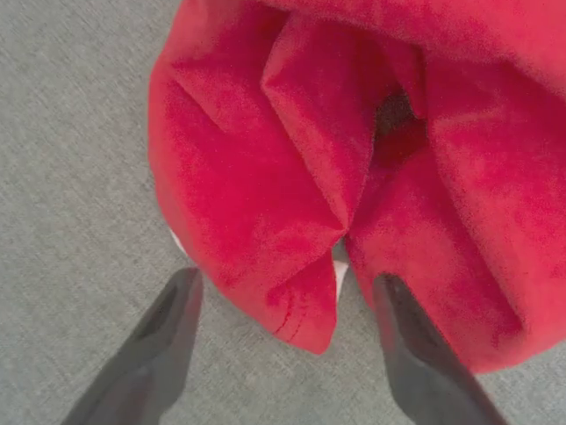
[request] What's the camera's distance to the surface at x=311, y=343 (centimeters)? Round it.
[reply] Approx. 14 cm.
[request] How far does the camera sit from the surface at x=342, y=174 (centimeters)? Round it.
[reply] Approx. 12 cm.
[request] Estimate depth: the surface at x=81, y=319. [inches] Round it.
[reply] Approx. 6 in.
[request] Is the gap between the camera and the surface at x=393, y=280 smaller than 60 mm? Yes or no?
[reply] No.
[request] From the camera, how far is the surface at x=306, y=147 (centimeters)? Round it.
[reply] Approx. 11 cm.
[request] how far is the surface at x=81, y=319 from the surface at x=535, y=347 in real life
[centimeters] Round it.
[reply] Approx. 14 cm.
